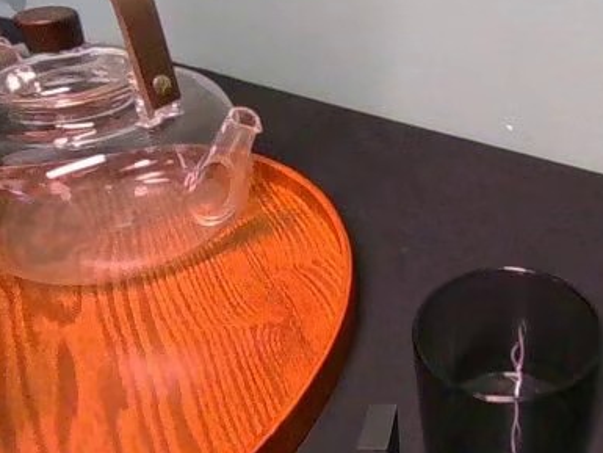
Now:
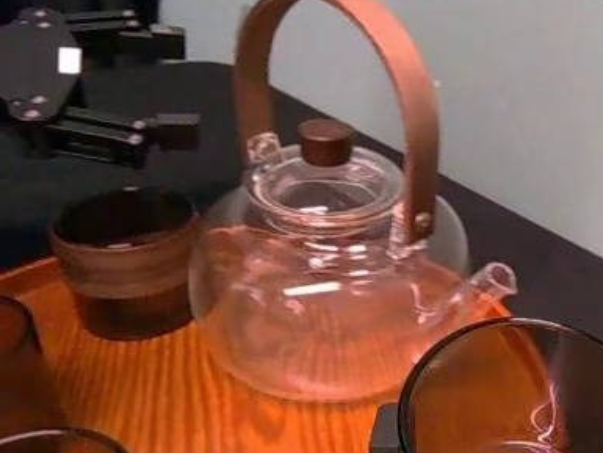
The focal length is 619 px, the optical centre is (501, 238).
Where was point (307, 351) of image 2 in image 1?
[81, 231]
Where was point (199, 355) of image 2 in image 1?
out of view
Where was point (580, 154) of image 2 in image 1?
[359, 27]
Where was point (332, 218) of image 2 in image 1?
[74, 97]
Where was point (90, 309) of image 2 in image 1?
out of view
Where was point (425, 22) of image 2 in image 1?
out of view
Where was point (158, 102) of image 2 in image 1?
out of view
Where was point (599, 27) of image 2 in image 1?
out of view
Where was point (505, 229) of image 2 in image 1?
[307, 116]
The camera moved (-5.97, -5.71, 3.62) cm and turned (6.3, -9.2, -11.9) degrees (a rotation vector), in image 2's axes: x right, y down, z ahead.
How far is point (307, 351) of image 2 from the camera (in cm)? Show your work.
Same point in image 1: (81, 231)
Lens distortion: small
Without the rotation = (81, 231) rotated by (-6.3, 9.2, 11.9) degrees = (216, 227)
Shift in y = 227 − 351 = -124 px
Pixels from centre = 227 − 238 = -11 px
Depth = (focal length × move down − pixels from centre × move ahead) ÷ shift = (619 × (-5.71) − (-11) × 3.62) ÷ (-124) = (-3534.49 − (-39.82)) ÷ (-124) = -3494.67 ÷ (-124) = 28.2 cm
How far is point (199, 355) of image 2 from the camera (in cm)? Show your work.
Same point in image 1: out of view, so can't triangulate
Depth ≈ 32.2 cm
